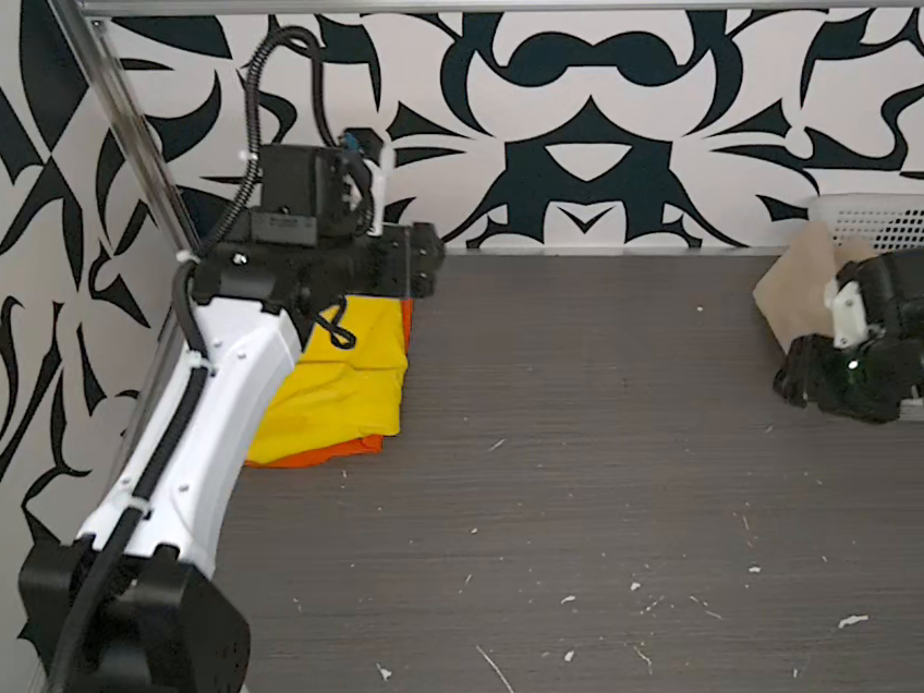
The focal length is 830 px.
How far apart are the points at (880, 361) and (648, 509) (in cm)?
37.9
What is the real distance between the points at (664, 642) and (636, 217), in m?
0.621
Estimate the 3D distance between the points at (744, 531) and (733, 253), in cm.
48.4
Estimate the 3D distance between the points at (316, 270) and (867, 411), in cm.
51.0
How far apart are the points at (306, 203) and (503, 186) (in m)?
0.605
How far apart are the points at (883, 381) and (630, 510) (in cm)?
37.7
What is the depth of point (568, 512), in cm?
97.3
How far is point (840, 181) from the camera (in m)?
1.198
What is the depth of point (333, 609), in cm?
90.0
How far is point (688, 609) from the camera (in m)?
0.901
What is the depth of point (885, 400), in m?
0.726
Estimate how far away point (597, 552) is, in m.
0.937
